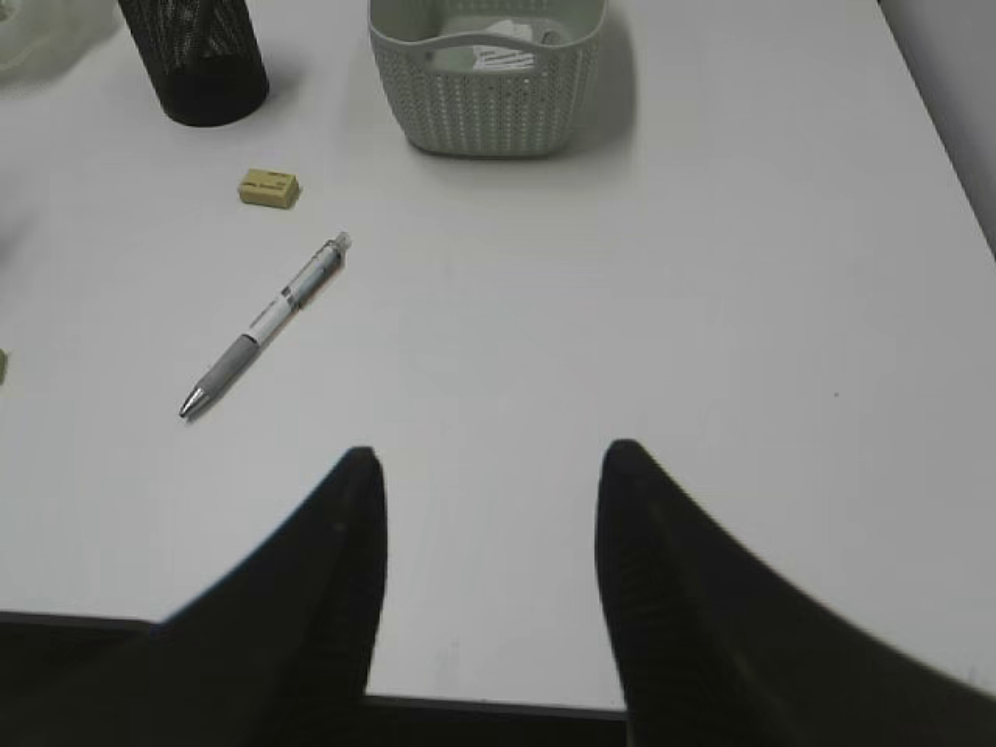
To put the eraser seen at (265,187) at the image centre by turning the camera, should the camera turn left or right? left
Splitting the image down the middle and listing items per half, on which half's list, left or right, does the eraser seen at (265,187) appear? left
